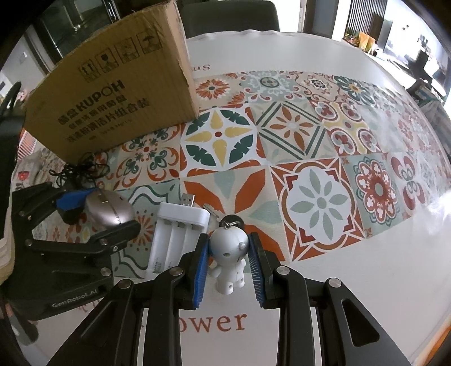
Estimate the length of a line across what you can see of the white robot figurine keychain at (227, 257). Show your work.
Real size ≈ 2.0 cm
Endpoints: (212, 257), (244, 258)
Size in the image = √((244 - 212)² + (258 - 257)²) = 32 px
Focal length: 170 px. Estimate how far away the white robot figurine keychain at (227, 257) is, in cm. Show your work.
Depth = focal length × real size / size in the image = 170 × 2.0 / 32 = 10.6 cm
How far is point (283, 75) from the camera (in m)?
0.236
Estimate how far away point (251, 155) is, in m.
0.179
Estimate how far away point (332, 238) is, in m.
0.141
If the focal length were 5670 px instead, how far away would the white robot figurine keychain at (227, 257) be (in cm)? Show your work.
Depth = focal length × real size / size in the image = 5670 × 2.0 / 32 = 354.4 cm
